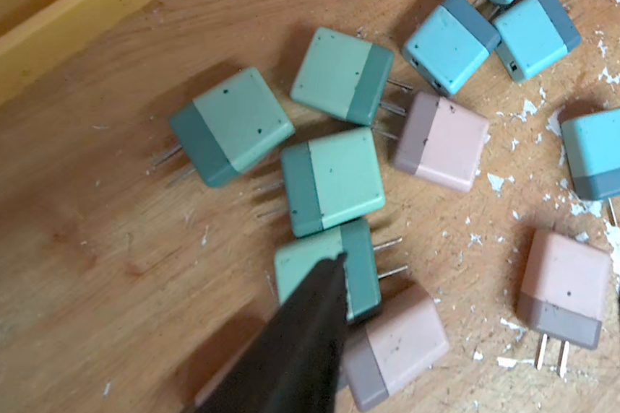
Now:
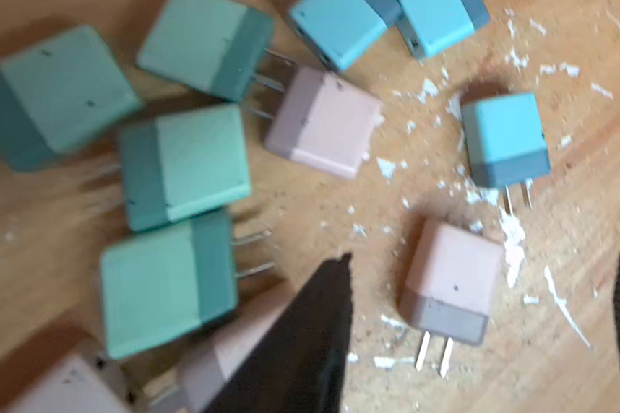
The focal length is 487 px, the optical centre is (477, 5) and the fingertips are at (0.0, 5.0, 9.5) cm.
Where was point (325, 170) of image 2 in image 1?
[444, 185]
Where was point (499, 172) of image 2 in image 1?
[601, 185]
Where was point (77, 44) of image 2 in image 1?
[247, 83]
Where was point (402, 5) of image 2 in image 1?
[500, 33]
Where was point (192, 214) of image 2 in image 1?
[340, 222]
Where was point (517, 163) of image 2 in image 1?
[618, 176]
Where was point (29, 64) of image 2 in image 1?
[215, 101]
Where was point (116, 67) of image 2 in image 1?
[275, 100]
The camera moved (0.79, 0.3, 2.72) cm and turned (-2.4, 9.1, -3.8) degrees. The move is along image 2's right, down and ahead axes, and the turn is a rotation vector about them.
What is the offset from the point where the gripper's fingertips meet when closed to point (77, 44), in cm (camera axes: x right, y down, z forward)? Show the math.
In image 1: (247, 83)
Lens distortion: small
With the camera's turn undone = (247, 83) rotated by (2.4, -9.1, 3.8) degrees = (141, 49)
Parallax in x = 141 - 77 = 64 px
Pixels from centre = 141 - 477 = -336 px
Depth = (focal length * move right - pixels from centre * move ahead) / parallax = (487 * 0.79 - (-336) * 2.72) / 64 = (384.73 - (-913.92)) / 64 = 1298.65 / 64 = 20.3 cm
Right of the camera = (x - centre x) * depth / focal length = (77 - 477) * 20.3 / 487 = -16.7 cm
Down from the camera = (y - centre y) * depth / focal length = (44 - 5) * 20.3 / 487 = 1.6 cm
Offset = (right, down, depth) - fingertips = (-16.7, 1.6, 20.3) - (0.0, 5.0, 9.5) = (-16.7, -3.4, 10.8) cm
Between the fingers? no
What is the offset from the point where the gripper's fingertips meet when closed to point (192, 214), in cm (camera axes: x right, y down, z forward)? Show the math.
In image 1: (340, 222)
Lens distortion: small
With the camera's turn undone = (340, 222) rotated by (2.4, -9.1, 3.8) degrees = (241, 198)
Parallax in x = 241 - 192 = 49 px
Pixels from centre = 241 - 477 = -236 px
Depth = (focal length * move right - pixels from centre * move ahead) / parallax = (487 * 0.79 - (-236) * 2.72) / 49 = (384.73 - (-641.92)) / 49 = 1026.65 / 49 = 21.0 cm
Right of the camera: about -12.3 cm
Down from the camera: about 8.5 cm
Offset = (right, down, depth) - fingertips = (-12.3, 8.5, 21.0) - (0.0, 5.0, 9.5) = (-12.3, 3.5, 11.5) cm
Between the fingers? no
